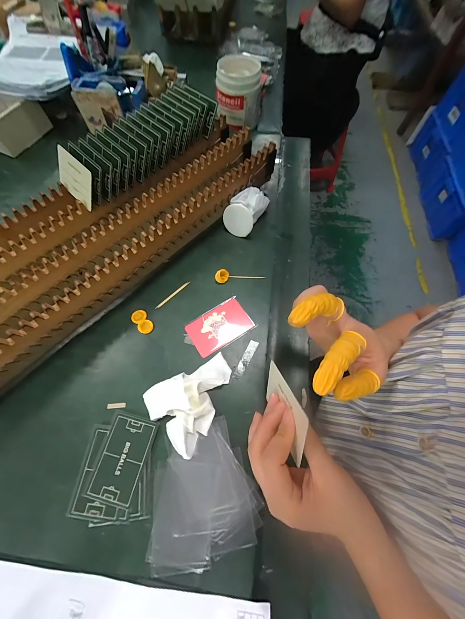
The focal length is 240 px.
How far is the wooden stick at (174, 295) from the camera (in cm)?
35.4
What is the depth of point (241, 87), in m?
0.466
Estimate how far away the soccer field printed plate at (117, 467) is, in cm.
27.1
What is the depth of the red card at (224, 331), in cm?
33.6
